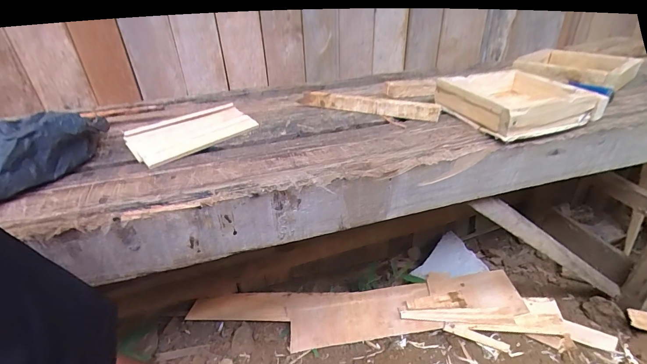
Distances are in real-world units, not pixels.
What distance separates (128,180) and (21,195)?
9.5 cm

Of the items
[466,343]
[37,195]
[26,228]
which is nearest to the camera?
[26,228]

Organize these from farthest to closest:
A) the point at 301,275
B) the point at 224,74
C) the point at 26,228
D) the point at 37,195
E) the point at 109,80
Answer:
1. the point at 301,275
2. the point at 224,74
3. the point at 109,80
4. the point at 37,195
5. the point at 26,228

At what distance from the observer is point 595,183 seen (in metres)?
1.137

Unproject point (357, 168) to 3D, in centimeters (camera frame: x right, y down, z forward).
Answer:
(3.8, -1.5, 37.0)

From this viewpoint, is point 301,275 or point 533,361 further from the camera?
point 301,275

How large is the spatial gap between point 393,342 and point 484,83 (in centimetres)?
63.5

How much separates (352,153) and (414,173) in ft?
0.253

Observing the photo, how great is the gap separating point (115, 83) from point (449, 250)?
0.940m

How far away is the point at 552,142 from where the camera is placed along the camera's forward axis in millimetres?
427

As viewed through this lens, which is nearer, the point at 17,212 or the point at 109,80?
the point at 17,212

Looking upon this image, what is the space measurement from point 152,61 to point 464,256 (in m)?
0.938

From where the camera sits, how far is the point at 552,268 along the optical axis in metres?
1.009

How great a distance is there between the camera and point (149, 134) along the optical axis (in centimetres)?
42.6

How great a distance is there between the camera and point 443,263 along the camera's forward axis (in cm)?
94.7

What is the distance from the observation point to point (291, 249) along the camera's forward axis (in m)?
0.858

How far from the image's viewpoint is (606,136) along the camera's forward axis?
0.445 metres

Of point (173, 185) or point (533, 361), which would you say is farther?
point (533, 361)

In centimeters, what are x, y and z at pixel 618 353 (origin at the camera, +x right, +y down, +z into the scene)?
(67.4, 39.1, 75.4)

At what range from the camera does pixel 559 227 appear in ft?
3.322

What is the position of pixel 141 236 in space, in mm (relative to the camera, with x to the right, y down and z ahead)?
(-176, 53, 321)

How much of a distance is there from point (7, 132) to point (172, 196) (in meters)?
0.170

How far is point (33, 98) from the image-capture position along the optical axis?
0.618m
